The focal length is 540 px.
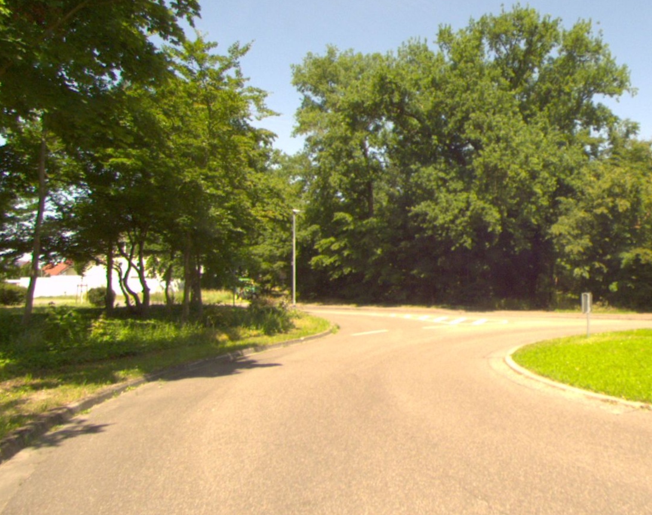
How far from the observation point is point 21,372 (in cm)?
1097

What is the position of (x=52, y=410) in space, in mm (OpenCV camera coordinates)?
(-3319, 2006, 8298)

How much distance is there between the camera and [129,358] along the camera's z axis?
12782 millimetres

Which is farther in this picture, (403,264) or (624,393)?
(403,264)

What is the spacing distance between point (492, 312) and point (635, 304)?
782 centimetres

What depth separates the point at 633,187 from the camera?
929 inches

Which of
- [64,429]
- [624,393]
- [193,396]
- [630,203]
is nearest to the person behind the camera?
[624,393]

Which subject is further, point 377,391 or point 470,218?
point 470,218

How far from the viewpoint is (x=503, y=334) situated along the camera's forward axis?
16420 millimetres

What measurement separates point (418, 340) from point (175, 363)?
638cm

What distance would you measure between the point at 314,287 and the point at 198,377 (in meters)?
32.1

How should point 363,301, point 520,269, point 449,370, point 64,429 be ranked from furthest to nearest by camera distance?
point 520,269
point 363,301
point 449,370
point 64,429

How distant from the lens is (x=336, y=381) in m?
9.48

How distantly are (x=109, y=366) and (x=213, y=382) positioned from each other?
2.95 m

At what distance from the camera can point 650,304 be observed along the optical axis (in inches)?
963

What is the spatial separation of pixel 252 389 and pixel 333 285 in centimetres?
3240

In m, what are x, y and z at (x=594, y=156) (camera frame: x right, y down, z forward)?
(17.04, -6.57, 31.74)

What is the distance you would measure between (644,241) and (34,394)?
2411 cm

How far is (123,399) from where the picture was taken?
30.3 ft

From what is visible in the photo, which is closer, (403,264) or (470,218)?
(470,218)

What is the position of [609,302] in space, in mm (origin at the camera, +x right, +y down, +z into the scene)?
(15373, 2369, 26691)

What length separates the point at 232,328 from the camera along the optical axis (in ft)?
56.2

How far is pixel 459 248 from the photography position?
31794 millimetres
